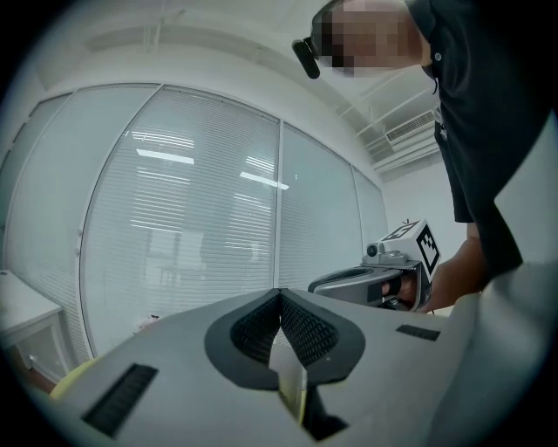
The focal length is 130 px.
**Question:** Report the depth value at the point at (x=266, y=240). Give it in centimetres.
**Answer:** 77.4

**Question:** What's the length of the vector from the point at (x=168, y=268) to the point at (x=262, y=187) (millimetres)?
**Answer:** 694

